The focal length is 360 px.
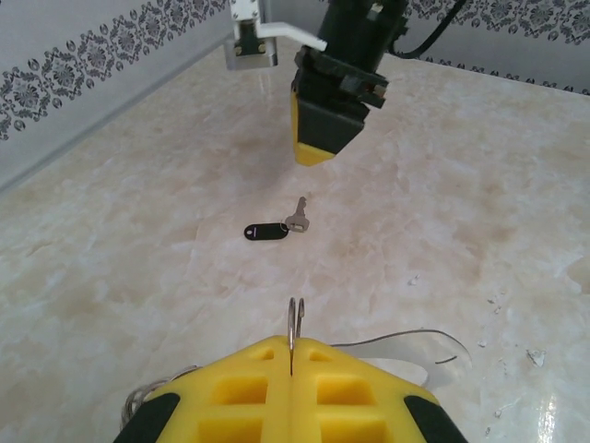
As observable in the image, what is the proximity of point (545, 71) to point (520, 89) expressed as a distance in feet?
0.335

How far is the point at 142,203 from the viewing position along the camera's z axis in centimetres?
43.6

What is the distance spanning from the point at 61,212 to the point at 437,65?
616 millimetres

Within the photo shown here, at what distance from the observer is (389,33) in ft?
0.882

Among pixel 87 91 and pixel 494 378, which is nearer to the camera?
pixel 494 378

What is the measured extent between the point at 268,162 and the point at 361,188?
0.412 ft

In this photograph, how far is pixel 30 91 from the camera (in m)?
0.479

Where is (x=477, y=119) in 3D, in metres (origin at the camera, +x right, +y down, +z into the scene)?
(0.270, -0.150, 0.514)

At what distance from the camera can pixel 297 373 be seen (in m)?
0.072

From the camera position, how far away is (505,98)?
1.790 ft

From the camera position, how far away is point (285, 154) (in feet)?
1.585

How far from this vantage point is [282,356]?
0.263 feet

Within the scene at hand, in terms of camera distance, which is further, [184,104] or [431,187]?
[184,104]

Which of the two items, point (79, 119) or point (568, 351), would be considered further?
point (79, 119)

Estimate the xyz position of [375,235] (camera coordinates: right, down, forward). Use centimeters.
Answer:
(9.3, 1.2, 38.9)

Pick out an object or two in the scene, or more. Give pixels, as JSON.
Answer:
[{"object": "keyring", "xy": [295, 321]}]

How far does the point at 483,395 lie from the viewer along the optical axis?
0.931 feet

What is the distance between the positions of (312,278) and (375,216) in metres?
0.107
